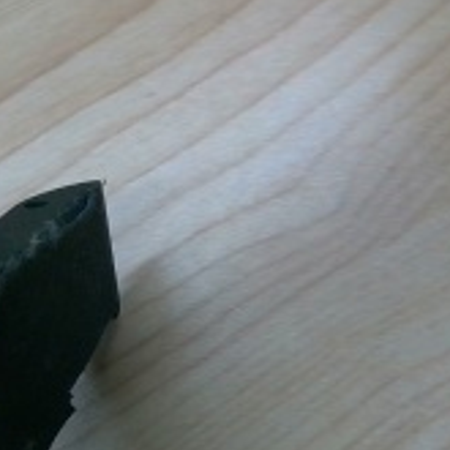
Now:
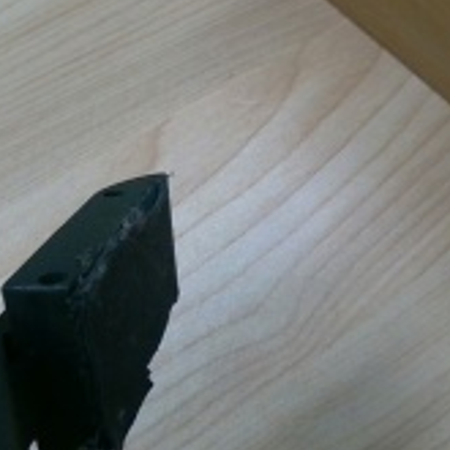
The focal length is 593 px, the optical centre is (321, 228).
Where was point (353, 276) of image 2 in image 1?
[429, 146]
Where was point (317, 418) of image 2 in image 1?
[382, 335]
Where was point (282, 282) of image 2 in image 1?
[330, 151]
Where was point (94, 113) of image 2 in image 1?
out of view
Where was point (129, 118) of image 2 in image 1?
out of view
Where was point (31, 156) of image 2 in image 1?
out of view
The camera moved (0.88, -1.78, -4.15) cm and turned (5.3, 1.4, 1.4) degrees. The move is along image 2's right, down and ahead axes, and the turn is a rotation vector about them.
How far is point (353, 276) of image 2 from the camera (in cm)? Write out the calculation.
In image 1: (429, 146)
Lens distortion: small
With the camera's turn undone = (429, 146) rotated by (-5.3, -1.4, -1.4) degrees = (412, 199)
Parallax in y = 199 − 276 = -77 px
Pixels from centre = 199 − 228 = -29 px
Depth = (focal length × move down − pixels from centre × move ahead) / parallax = (593 × (-1.78) − (-29) × (-4.15)) / (-77) = (-1055.54 − 120.35) / (-77) = -1175.89 / (-77) = 15.3 cm
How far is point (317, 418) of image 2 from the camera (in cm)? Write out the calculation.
In image 1: (382, 335)
Lens distortion: small
With the camera's turn undone = (382, 335) rotated by (-5.3, -1.4, -1.4) degrees = (372, 391)
Parallax in x = 372 − 317 = 55 px
Pixels from centre = 372 − 321 = 51 px
Depth = (focal length × move right − pixels from centre × move ahead) / parallax = (593 × 0.88 − 51 × (-4.15)) / 55 = (521.84 − (-211.65)) / 55 = 733.49 / 55 = 13.3 cm
